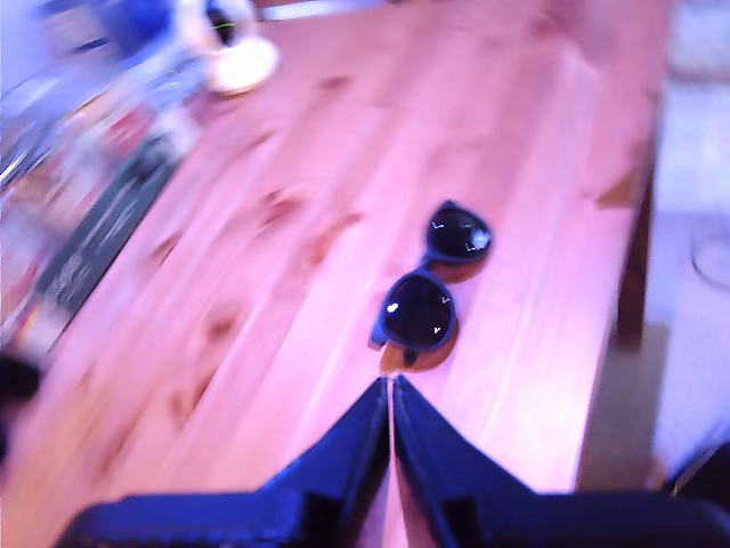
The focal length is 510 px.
Q1. Measure how far the point at <475, 53> and the point at <696, 190> are from each other. (in cm)
A1. roughly 72.4 cm

Q2. Compare the depth of the point at <342, 442> and the point at <269, 196>. Which is farther?
A2. the point at <269, 196>

Q3. Is the point at <560, 385> nearer the camera than the point at <475, 53>, or is it the reverse?
A3. the point at <560, 385>

Q4. Am I right that the point at <151, 477> is closer to the camera than the point at <696, 190>, or not? Reply YES or NO.
A4. YES

